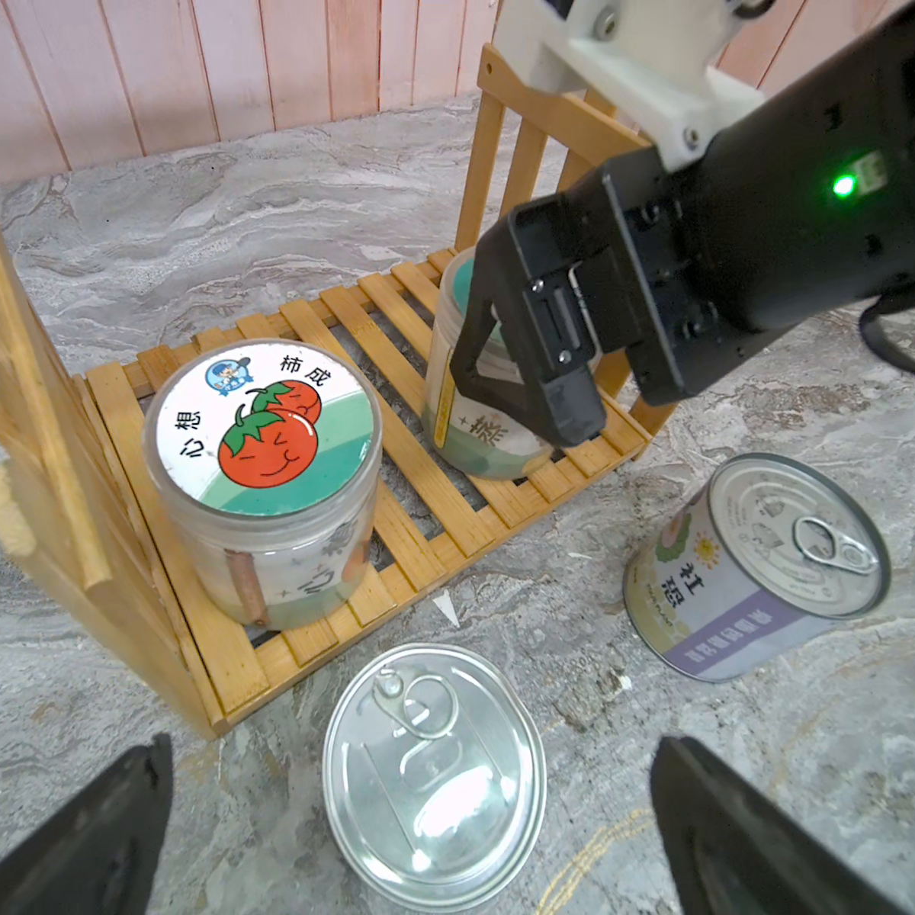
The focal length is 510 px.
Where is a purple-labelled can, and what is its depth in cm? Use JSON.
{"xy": [768, 563], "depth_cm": 20.6}
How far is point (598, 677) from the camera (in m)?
0.253
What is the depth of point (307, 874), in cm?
19.9
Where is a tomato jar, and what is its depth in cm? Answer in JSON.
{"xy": [264, 424], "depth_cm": 18.0}
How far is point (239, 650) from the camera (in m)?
0.220
